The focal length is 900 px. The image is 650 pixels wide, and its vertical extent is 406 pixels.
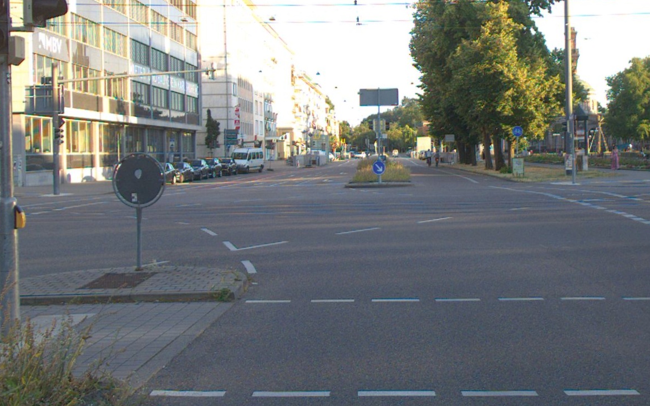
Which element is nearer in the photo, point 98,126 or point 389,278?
point 389,278

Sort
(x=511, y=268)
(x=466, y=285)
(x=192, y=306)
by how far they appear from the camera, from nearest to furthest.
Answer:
(x=192, y=306)
(x=466, y=285)
(x=511, y=268)

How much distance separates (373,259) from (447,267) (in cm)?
139

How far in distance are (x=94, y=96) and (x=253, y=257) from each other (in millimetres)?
54565

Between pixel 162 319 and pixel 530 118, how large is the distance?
5062 centimetres

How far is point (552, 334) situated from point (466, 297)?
2151mm

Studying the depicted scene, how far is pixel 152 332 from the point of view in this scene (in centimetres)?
811

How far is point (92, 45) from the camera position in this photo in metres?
65.7

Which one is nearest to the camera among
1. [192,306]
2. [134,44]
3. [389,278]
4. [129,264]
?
[192,306]

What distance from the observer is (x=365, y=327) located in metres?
8.36

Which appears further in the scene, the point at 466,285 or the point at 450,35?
the point at 450,35

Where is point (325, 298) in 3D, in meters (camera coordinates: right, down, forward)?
(0.02, 1.02, 10.08)

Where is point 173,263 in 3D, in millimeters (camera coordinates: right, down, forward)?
(-2239, 856, 13655)

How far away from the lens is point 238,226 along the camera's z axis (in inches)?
762

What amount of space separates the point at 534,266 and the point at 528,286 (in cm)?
194

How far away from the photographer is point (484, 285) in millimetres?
10795

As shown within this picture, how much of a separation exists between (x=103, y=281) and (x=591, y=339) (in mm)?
6074

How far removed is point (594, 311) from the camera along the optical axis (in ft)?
29.3

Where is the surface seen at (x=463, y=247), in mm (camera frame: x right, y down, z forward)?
(2313, 713, 14831)

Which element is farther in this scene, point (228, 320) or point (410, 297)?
point (410, 297)

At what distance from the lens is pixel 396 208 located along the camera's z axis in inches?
951

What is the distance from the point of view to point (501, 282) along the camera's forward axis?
11.0 metres

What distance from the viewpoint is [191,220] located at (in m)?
22.0
